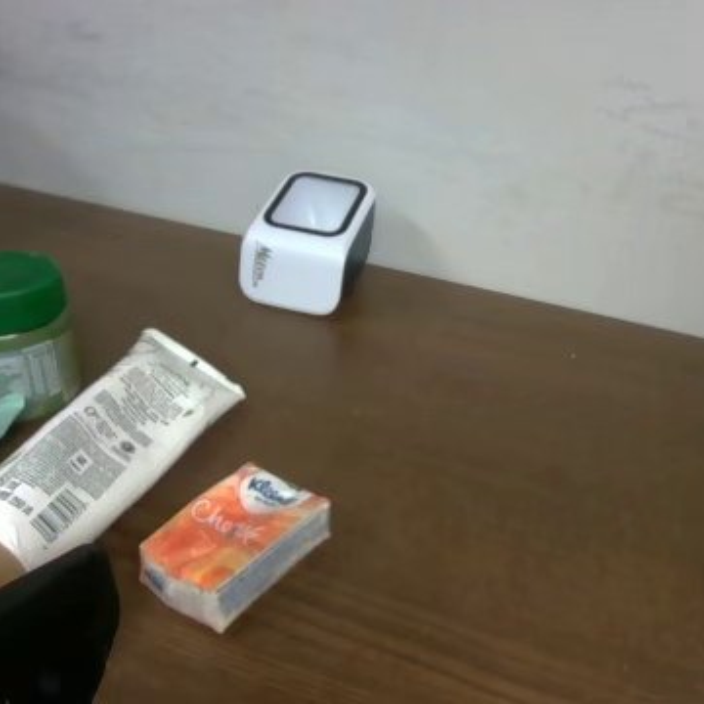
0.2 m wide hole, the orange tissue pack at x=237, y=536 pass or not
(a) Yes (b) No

(a)

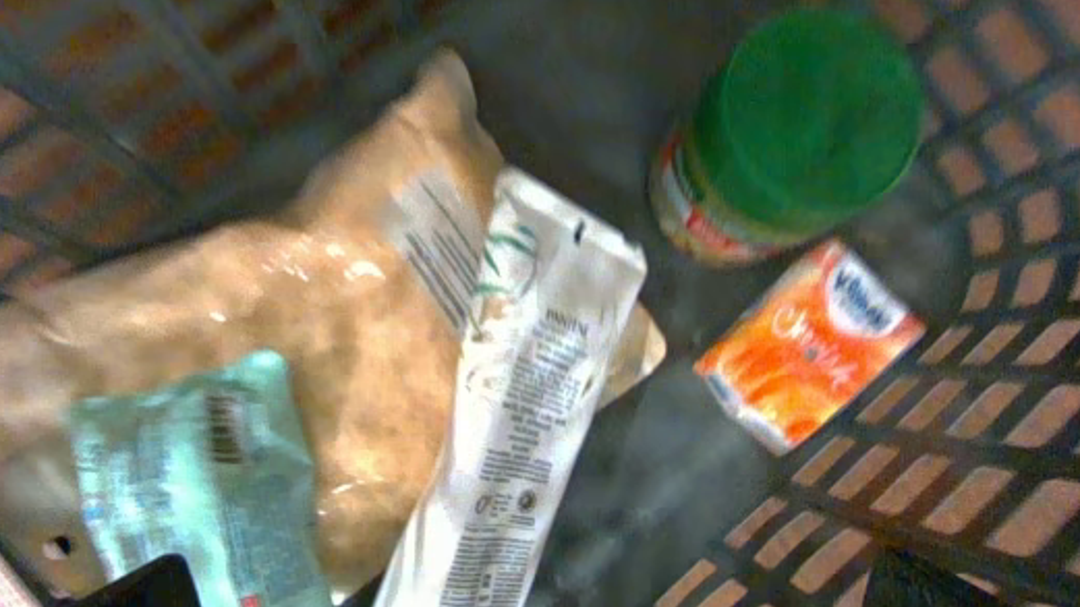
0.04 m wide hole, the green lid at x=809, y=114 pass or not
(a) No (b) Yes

(a)

